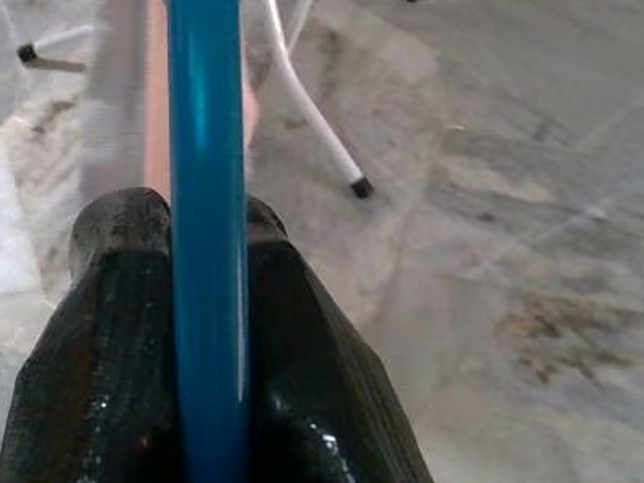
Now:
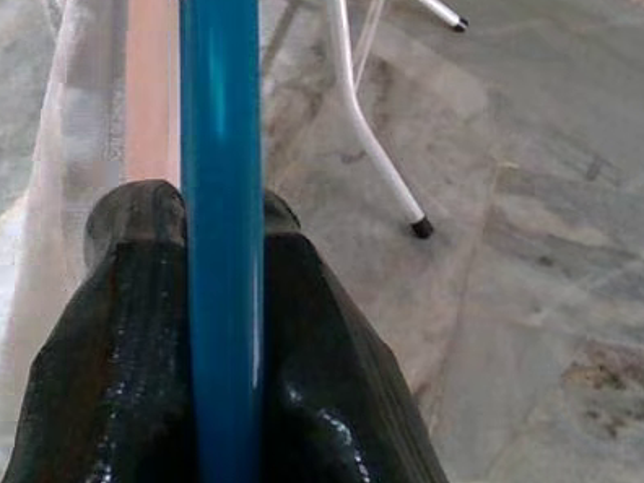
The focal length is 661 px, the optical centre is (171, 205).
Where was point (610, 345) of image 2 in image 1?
[548, 296]
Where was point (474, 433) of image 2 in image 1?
[403, 381]
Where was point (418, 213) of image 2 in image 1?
[357, 174]
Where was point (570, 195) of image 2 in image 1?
[515, 155]
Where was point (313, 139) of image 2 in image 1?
[257, 106]
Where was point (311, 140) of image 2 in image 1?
[255, 108]
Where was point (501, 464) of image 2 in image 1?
[430, 410]
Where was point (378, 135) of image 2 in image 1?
[319, 100]
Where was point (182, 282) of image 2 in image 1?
on the gripper
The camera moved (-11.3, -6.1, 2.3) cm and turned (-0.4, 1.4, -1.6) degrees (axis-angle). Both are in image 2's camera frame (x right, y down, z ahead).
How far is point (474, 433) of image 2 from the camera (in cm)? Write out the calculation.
Match in image 1: (403, 381)
Lens distortion: small
With the camera's turn undone = (403, 381) rotated by (0.4, -1.4, 1.6) degrees = (380, 381)
Parallax in x = 380 - 474 = -94 px
Pixels from centre = 380 - 171 = 209 px
Depth = (focal length * move right - pixels from centre * move ahead) / parallax = (661 * (-11.3) - 209 * 2.3) / (-94) = (-7469.3 - 480.7) / (-94) = -7950 / (-94) = 84.6 cm
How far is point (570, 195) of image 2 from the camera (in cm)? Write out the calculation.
Match in image 1: (515, 155)
Lens distortion: small
With the camera's turn undone = (515, 155) rotated by (0.4, -1.4, 1.6) degrees = (496, 160)
Parallax in x = 496 - 570 = -74 px
Pixels from centre = 496 - 171 = 325 px
Depth = (focal length * move right - pixels from centre * move ahead) / parallax = (661 * (-11.3) - 325 * 2.3) / (-74) = (-7469.3 - 747.5) / (-74) = -8216.8 / (-74) = 111.0 cm
